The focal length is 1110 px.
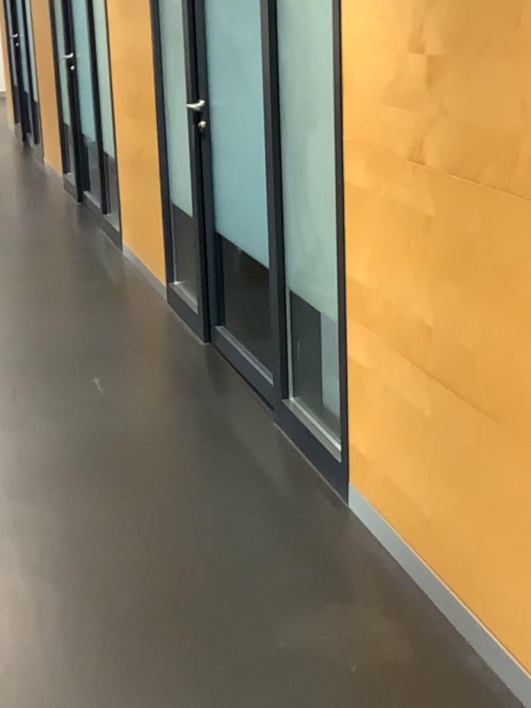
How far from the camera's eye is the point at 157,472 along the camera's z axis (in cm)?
351

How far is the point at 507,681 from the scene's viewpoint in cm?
248

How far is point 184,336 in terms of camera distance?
15.5 ft

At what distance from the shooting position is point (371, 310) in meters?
2.91

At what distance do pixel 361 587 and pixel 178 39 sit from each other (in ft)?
9.00

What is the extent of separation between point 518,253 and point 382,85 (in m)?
0.69

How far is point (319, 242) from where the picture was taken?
11.0ft

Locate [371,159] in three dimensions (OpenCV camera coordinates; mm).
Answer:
(270, -491, 2775)

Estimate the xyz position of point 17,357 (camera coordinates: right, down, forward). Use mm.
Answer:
(-1010, 14, 4500)

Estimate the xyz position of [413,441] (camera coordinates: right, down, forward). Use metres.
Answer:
(0.37, 0.21, 2.81)

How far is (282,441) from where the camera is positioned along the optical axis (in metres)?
3.68

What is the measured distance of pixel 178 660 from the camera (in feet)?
8.53

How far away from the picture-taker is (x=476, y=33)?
2.22 metres

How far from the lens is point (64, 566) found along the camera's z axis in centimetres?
299
